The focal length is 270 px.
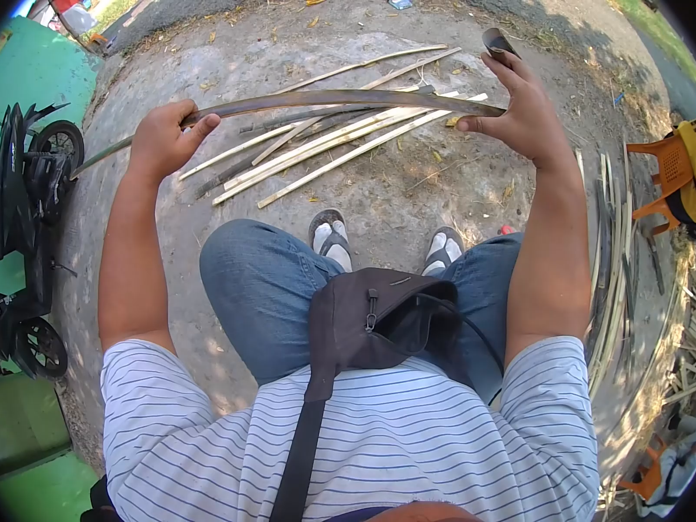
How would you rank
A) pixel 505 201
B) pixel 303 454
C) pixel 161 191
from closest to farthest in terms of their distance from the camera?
pixel 303 454 → pixel 505 201 → pixel 161 191

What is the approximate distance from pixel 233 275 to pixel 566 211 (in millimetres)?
417

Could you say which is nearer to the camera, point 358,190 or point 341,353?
point 341,353

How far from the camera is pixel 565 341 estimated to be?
21.9 centimetres

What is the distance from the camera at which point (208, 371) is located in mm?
765

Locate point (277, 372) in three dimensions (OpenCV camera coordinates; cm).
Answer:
(-10.7, 17.0, 37.4)

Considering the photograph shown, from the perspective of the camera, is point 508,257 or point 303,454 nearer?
point 303,454

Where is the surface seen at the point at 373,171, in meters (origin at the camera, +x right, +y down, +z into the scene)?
(0.073, -0.260, 0.743)

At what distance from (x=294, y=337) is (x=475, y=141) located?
0.78 m

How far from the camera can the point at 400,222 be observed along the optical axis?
725mm

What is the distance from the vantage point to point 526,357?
23.9 centimetres

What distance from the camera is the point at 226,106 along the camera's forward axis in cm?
79.9

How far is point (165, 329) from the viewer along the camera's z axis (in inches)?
10.68

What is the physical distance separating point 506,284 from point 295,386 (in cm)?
29.6

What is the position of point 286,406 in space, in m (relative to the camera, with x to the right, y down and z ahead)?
(-0.063, 0.150, 0.242)

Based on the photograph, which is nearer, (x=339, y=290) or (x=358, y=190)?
(x=339, y=290)

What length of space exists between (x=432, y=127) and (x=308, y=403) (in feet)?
2.61

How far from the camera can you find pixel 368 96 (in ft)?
2.41

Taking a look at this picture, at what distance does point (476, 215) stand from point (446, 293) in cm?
47.8

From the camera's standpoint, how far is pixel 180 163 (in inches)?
9.78

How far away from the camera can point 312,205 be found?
0.75m

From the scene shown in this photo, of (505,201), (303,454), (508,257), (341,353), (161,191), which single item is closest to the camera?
(303,454)

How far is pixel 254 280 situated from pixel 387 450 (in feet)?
0.87
